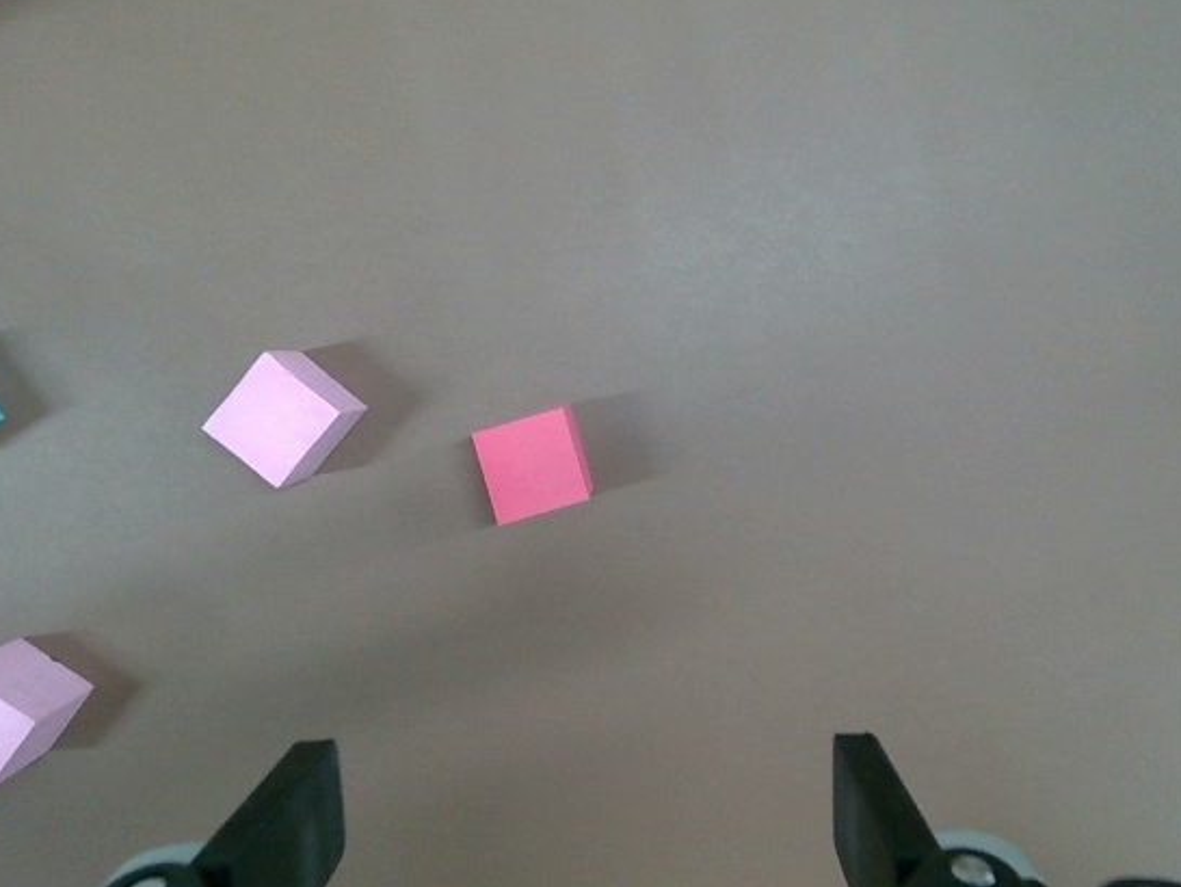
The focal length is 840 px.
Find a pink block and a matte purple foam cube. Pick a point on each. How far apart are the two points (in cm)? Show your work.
Pink block: at (286, 412), depth: about 50.7 cm
Matte purple foam cube: at (14, 699), depth: about 53.4 cm
Gap in the image plane: about 26.4 cm
Depth gap = 53.4 - 50.7 = 2.7 cm
Straight-line distance = sqrt(gap in the image plane^2 + depth gap^2) = sqrt(26.4^2 + 2.7^2) = 26.5 cm
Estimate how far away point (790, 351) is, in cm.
56.8
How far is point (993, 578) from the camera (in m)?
0.59
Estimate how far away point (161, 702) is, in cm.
59.2
